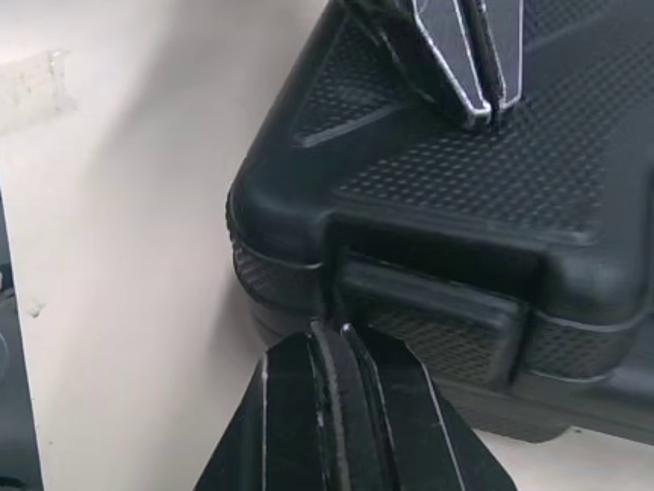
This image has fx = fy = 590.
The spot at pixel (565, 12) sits 119 mm from the camera.
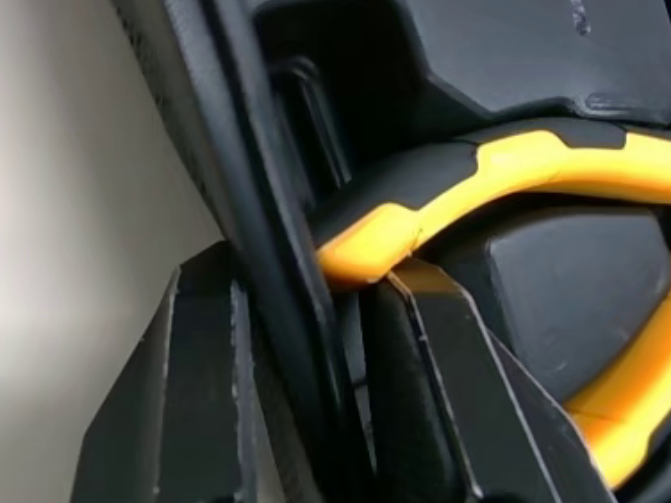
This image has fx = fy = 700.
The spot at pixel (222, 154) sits 72 mm from the camera.
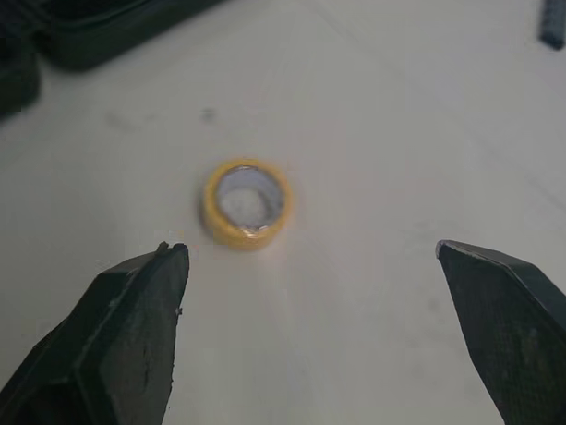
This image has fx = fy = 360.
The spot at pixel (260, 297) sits 182 mm from the camera.
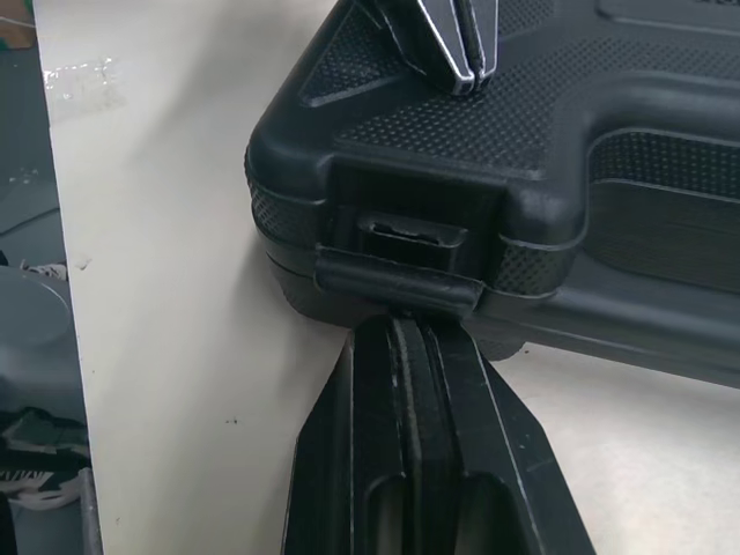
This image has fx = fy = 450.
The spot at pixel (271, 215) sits 91 mm from the camera.
